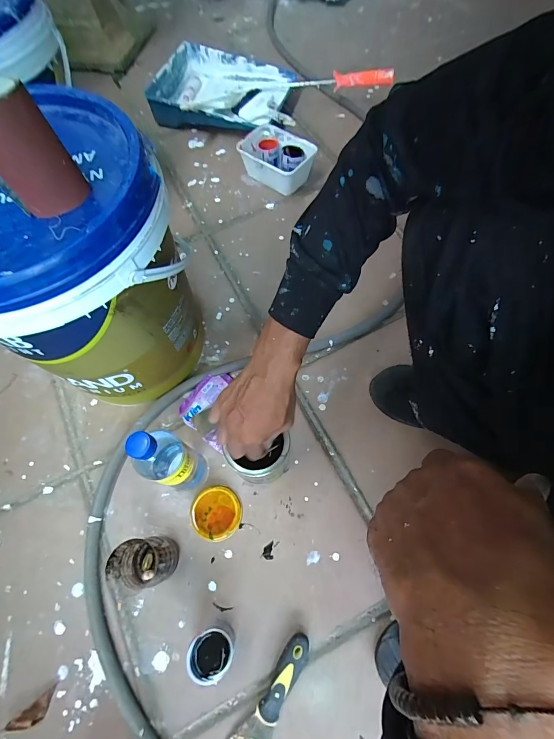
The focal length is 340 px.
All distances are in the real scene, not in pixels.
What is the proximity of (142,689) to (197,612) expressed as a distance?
0.112 meters

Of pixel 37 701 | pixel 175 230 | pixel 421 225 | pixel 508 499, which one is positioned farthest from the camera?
pixel 175 230

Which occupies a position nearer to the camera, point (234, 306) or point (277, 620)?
point (277, 620)

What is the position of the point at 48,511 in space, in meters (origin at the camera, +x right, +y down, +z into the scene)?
(-0.381, 0.237, 0.574)

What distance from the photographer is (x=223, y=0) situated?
1.253 meters

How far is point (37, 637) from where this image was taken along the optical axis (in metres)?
0.503

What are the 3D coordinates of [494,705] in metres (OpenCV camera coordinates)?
(0.067, 0.104, 0.106)

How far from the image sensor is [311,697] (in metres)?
0.469

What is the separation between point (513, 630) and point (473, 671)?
1.9 centimetres

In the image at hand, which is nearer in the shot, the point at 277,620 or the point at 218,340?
the point at 277,620

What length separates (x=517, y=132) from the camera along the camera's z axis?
7.73 inches

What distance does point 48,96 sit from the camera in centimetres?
41.6

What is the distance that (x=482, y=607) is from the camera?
0.122 m

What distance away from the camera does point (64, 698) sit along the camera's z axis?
47.3 cm

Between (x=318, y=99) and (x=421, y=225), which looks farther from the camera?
(x=318, y=99)

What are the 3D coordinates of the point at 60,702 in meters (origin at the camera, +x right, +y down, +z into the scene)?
(-0.297, 0.456, 0.471)

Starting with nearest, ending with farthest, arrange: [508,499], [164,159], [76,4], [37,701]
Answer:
[508,499] < [37,701] < [164,159] < [76,4]

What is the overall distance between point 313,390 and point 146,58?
50.71 inches

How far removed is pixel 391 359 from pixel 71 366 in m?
0.547

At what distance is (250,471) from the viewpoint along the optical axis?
485mm

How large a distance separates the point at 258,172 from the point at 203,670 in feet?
3.111

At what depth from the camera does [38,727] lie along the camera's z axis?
0.459 metres

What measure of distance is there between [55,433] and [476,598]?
0.693 m
